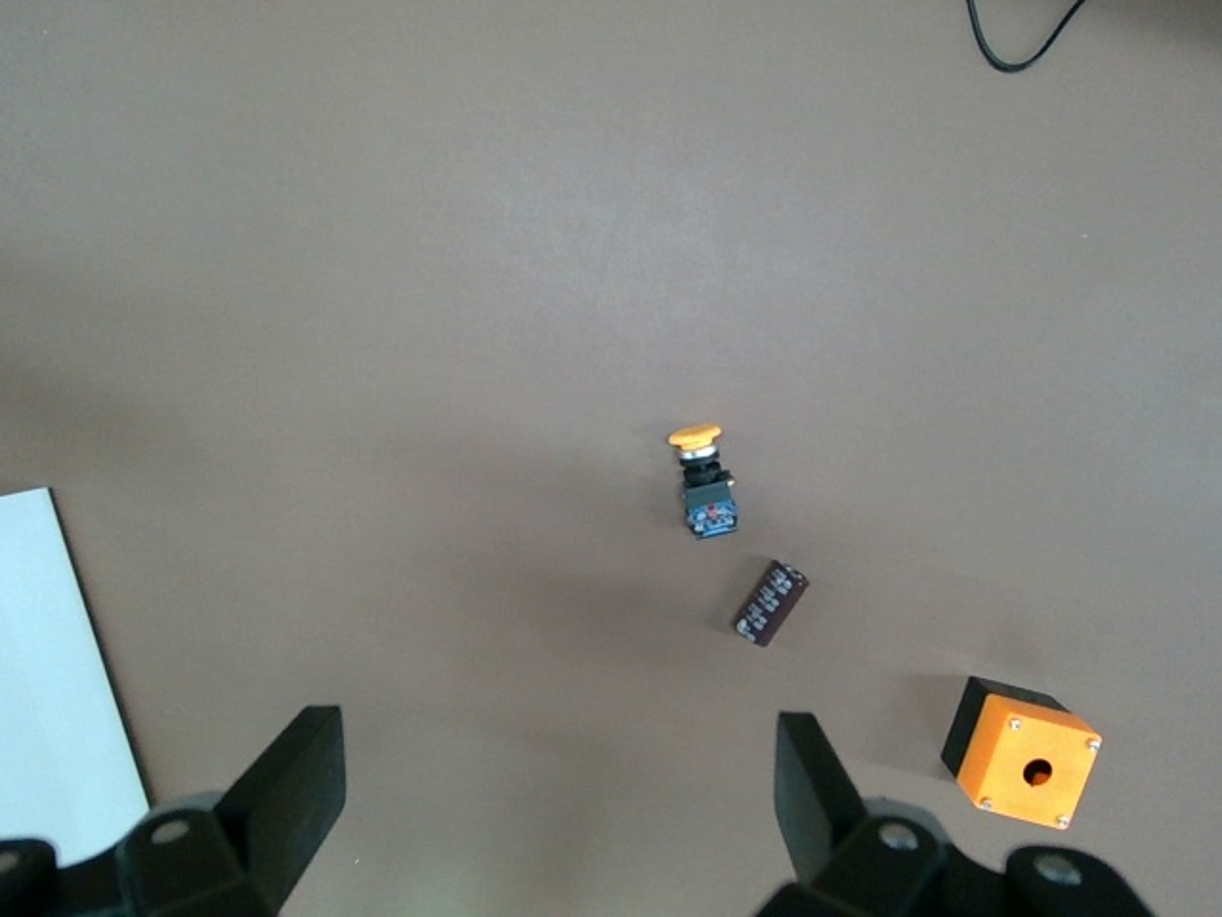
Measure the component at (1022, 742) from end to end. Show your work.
Real span ≈ 9.7 cm
Endpoints: (997, 812), (1041, 694)
Span in the image = √((1041 - 997)² + (812 - 694)²) = 126 px
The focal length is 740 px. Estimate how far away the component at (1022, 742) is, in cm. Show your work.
Depth = focal length · real span / span in the image = 740 · 9.7 / 126 = 57.0 cm
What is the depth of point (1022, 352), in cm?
55.0
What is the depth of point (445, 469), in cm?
57.2
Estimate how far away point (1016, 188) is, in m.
0.532
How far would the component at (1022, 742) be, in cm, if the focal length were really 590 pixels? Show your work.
Depth = focal length · real span / span in the image = 590 · 9.7 / 126 = 45.4 cm
